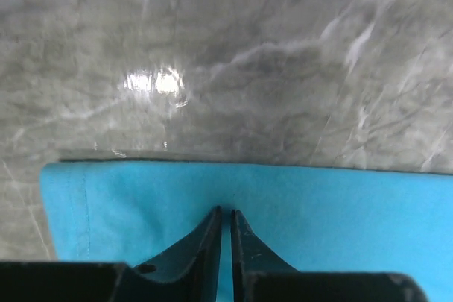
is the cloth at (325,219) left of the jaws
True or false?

false

